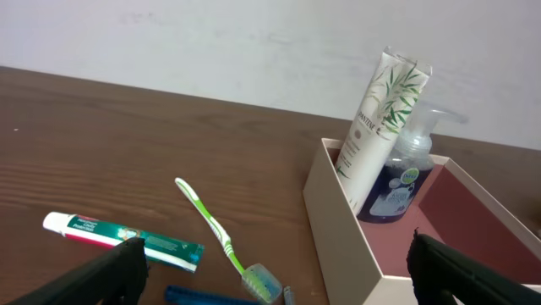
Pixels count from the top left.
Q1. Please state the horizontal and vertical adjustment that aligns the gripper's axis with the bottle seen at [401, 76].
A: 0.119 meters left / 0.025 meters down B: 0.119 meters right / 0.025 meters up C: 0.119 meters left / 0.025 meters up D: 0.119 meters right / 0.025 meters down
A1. B

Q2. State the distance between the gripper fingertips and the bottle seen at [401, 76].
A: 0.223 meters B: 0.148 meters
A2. A

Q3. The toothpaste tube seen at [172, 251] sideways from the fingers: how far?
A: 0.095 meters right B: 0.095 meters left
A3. B

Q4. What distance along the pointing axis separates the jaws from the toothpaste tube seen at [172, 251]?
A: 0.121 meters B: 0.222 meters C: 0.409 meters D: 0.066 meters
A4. A

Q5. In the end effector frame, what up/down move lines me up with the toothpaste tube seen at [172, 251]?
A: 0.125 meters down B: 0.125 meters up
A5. A

